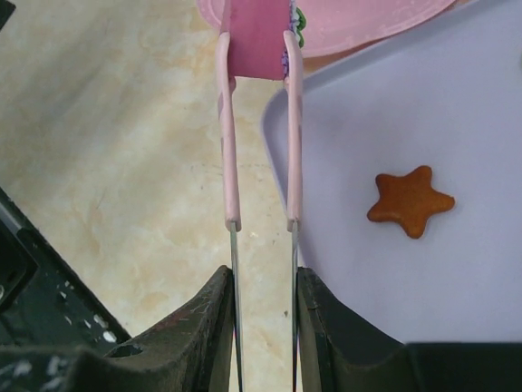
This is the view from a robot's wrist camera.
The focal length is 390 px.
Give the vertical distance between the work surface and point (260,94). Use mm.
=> 0 mm
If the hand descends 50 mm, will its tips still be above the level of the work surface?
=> Yes
